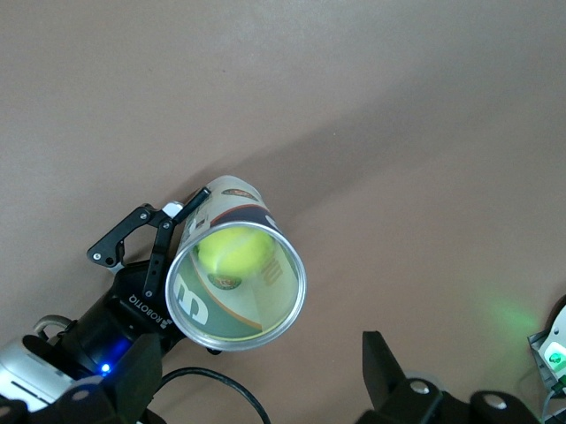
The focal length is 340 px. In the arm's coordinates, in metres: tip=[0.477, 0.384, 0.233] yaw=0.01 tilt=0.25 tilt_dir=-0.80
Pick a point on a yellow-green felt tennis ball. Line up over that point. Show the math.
Yellow-green felt tennis ball: pixel (234, 251)
Going straight down, the gripper lands at: (246, 257)
Offset right in the picture ≈ -0.009 m
Offset up in the picture ≈ 0.006 m
Picture right, in the arm's axes = (cos(yaw), sin(yaw)) = (cos(0.01), sin(0.01)) = (1.000, 0.010)
Picture up, in the arm's axes = (-sin(yaw), cos(yaw)) = (-0.010, 1.000)
Move = offset right × picture right + offset up × picture up = -0.009 × (1.000, 0.010) + 0.006 × (-0.010, 1.000) = (-0.009, 0.006) m
Goal = tip + move = (0.477, 0.384) + (-0.009, 0.006) = (0.468, 0.390) m
Length of the move = √((-0.009)² + 0.006²) = 0.011 m
Already lined up (within 0.02 m)? 0.011 < 0.02, so yes
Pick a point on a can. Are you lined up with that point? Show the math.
Can: pixel (233, 305)
Going straight down, the gripper lands at: (246, 257)
Offset right in the picture ≈ -0.012 m
Offset up in the picture ≈ -0.026 m
Picture right, in the arm's axes = (cos(yaw), sin(yaw)) = (cos(0.01), sin(0.01)) = (1.000, 0.010)
Picture up, in the arm's axes = (-sin(yaw), cos(yaw)) = (-0.010, 1.000)
Move = offset right × picture right + offset up × picture up = -0.012 × (1.000, 0.010) + (-0.026) × (-0.010, 1.000) = (-0.012, -0.026) m
Goal = tip + move = (0.477, 0.384) + (-0.012, -0.026) = (0.465, 0.358) m
Length of the move = √((-0.012)² + (-0.026)²) = 0.029 m
Lined up (within 0.02 m)? 0.029 ≥ 0.02, so no
